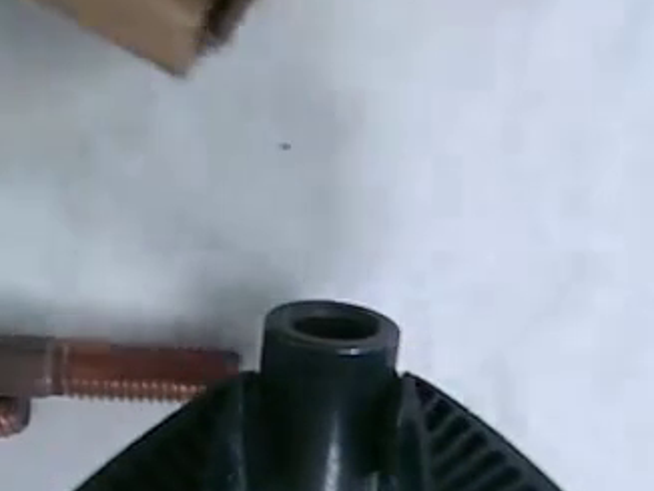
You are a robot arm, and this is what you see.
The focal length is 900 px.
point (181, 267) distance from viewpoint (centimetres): 13.9
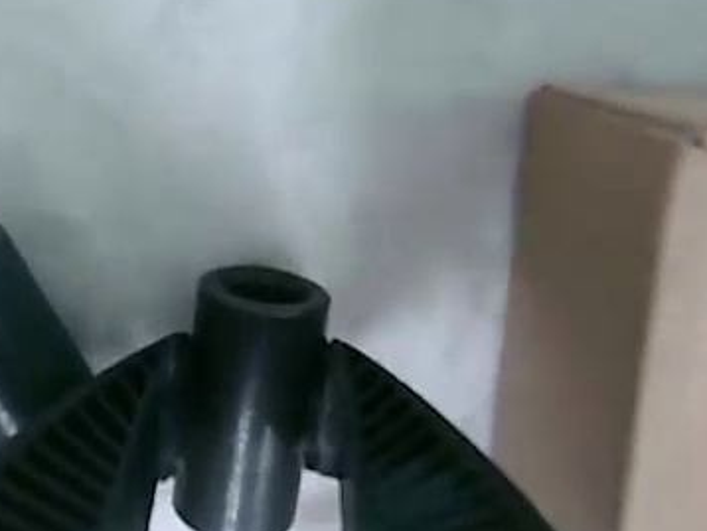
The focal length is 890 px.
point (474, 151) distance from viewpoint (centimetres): 12.4
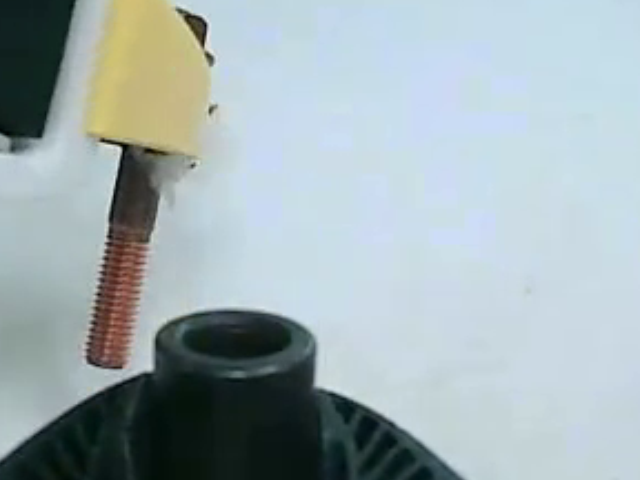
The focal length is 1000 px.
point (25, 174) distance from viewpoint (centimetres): 14.0
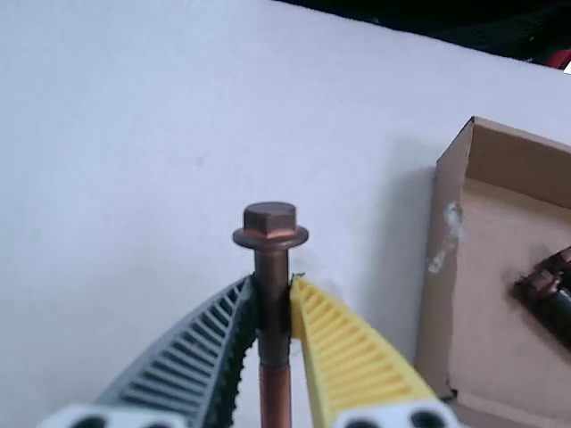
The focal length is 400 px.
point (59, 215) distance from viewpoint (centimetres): 21.1
